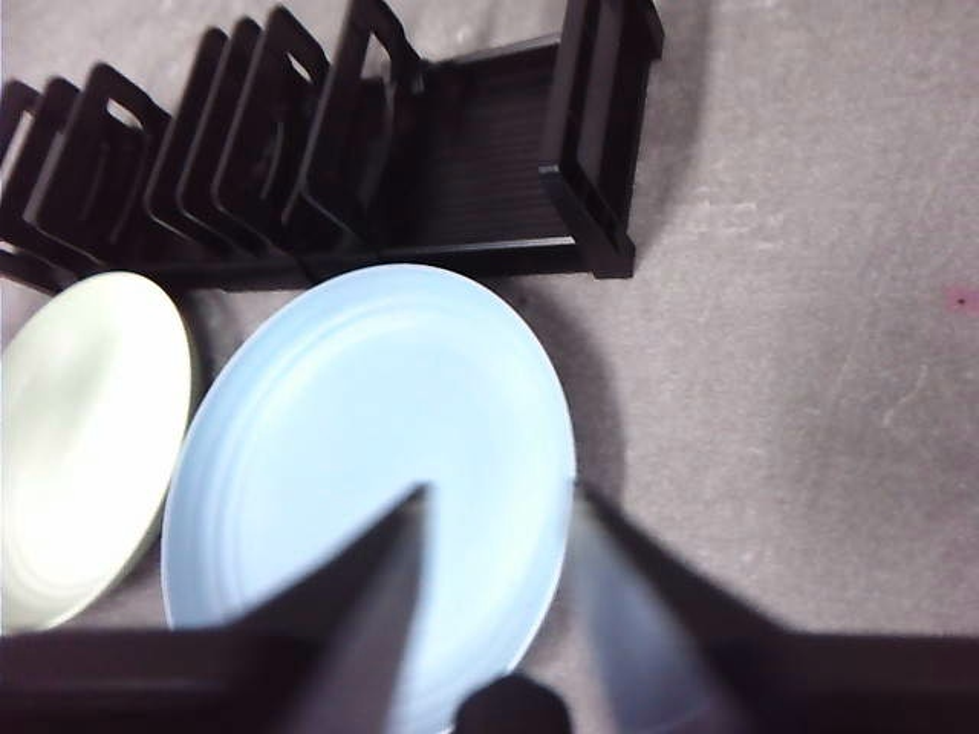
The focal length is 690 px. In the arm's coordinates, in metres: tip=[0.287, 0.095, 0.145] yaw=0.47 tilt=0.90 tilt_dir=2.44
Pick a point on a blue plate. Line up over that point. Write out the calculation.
Blue plate: pixel (369, 444)
Going straight down, the gripper lands at: (674, 609)
Offset right in the picture ≈ -0.132 m
Offset up in the picture ≈ 0.075 m
Picture right, in the arm's axes = (cos(yaw), sin(yaw)) = (cos(0.47), sin(0.47)) = (0.892, 0.453)
Picture up, in the arm's axes = (-sin(yaw), cos(yaw)) = (-0.453, 0.892)
Move = offset right · picture right + offset up · picture up = -0.132 · (0.892, 0.453) + 0.075 · (-0.453, 0.892) = (-0.152, 0.007) m
New position = tip + move = (0.287, 0.095) + (-0.152, 0.007) = (0.135, 0.102) m
Distance to move = √((-0.152)² + 0.007²) = 0.152 m
Lined up already (within 0.02 m)? 0.152 ≥ 0.02, so no
